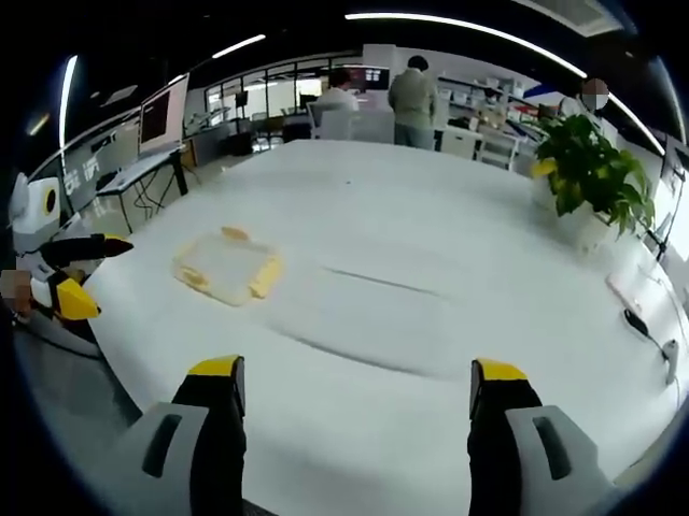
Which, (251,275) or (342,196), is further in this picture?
(342,196)

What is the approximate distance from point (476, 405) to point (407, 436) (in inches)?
4.42

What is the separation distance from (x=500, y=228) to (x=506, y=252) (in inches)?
3.58

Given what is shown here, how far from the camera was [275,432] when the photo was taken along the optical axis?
144 mm

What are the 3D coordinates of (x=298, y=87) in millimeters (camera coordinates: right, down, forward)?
(-1135, -3662, 3660)

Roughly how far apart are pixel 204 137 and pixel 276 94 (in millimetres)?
1842

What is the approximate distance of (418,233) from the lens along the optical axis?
1.229 feet

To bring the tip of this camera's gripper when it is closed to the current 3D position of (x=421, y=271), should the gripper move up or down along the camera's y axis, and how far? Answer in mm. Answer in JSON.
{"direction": "up", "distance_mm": 42}

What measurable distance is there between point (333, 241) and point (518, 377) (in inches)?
12.27

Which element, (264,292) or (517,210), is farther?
(517,210)

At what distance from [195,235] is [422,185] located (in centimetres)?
55.1

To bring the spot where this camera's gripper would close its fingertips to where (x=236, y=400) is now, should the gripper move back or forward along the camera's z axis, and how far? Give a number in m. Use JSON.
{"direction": "back", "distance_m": 0.059}

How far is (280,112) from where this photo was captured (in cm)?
399.3

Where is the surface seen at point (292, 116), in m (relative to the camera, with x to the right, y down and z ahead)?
(-1.223, -2.939, 3.820)

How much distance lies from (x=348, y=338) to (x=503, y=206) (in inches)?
21.21

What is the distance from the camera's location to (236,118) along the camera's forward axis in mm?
4016

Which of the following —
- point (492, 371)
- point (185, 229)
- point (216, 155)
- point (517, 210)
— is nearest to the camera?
point (492, 371)

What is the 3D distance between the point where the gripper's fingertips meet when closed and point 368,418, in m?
0.084

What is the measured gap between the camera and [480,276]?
0.295 meters

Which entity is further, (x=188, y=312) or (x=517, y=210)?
(x=517, y=210)

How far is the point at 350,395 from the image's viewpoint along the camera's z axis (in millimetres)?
177

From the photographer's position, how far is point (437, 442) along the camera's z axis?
0.137 m

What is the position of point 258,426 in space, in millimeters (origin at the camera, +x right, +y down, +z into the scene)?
(-81, 142, 146)

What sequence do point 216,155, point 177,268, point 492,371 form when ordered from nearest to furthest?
point 492,371 < point 177,268 < point 216,155

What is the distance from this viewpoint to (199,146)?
3694mm

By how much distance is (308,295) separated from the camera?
10.49 inches

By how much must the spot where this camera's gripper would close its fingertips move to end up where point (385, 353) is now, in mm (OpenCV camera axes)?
(21, 35, 83)
